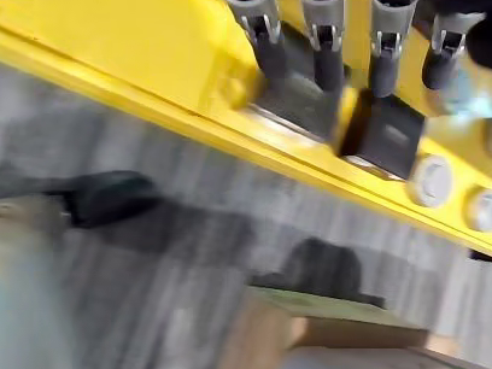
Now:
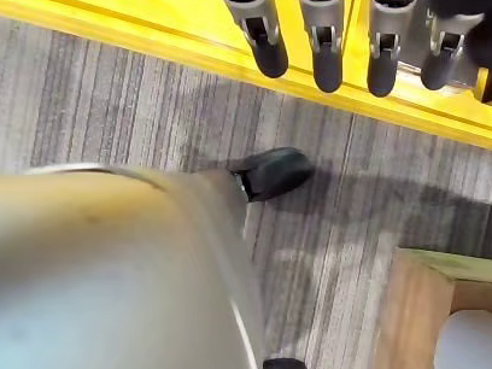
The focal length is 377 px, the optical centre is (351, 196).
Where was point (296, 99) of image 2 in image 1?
[149, 124]
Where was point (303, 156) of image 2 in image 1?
[148, 183]
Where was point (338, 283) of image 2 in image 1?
[173, 326]
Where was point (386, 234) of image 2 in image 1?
[235, 272]
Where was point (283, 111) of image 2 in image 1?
[132, 134]
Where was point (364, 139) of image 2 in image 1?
[222, 174]
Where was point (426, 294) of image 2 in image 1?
[268, 334]
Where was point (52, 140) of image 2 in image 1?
out of view
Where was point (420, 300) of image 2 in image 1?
[261, 341]
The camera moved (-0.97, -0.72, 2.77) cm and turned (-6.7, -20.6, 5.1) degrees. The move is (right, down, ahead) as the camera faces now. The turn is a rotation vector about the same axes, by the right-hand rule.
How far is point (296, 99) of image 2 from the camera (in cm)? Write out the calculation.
In image 1: (149, 124)
Lens distortion: small
With the camera's turn undone = (149, 124) rotated by (6.7, 20.6, -5.1) degrees = (291, 99)
Parallax in x = 291 - 296 = -5 px, too small to triangulate
Depth: about 60.0 cm
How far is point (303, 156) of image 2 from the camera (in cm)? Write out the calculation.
In image 1: (148, 183)
Lens distortion: small
With the camera's turn undone = (148, 183) rotated by (6.7, 20.6, -5.1) degrees = (297, 153)
Parallax in x = 297 - 303 = -6 px, too small to triangulate
Depth: about 59.6 cm
